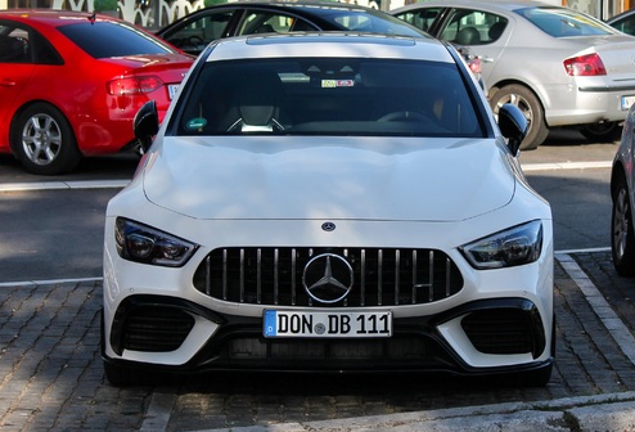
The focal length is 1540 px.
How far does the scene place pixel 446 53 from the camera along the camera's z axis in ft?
28.4

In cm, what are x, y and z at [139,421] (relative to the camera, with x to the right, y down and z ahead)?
(-76, 87, 658)

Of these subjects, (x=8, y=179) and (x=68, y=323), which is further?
(x=8, y=179)

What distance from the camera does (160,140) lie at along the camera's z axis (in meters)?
7.79

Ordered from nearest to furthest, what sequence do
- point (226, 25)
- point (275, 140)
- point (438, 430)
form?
1. point (438, 430)
2. point (275, 140)
3. point (226, 25)

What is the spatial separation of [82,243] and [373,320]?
5.18m

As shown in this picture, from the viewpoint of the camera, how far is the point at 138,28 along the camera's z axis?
51.9 ft

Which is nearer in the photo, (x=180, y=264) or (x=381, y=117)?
(x=180, y=264)

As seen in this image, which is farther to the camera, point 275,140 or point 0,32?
point 0,32

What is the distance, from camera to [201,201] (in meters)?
6.75

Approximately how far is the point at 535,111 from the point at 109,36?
4815 mm

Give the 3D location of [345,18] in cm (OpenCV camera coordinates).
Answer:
(30, -212, 1659)

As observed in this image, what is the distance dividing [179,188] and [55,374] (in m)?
1.18

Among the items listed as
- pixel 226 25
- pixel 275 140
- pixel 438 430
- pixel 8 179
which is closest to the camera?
pixel 438 430

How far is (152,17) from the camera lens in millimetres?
25806

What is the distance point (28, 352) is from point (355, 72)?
2259 mm

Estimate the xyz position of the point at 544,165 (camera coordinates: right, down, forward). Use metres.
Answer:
(2.33, -0.52, 15.87)

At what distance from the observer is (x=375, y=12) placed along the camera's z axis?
17.2 metres

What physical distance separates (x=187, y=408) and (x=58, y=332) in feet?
5.71

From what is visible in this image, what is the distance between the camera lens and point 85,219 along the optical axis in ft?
40.5

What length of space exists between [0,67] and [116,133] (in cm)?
153

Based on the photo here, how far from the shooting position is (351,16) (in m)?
16.6

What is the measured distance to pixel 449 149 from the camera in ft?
24.6
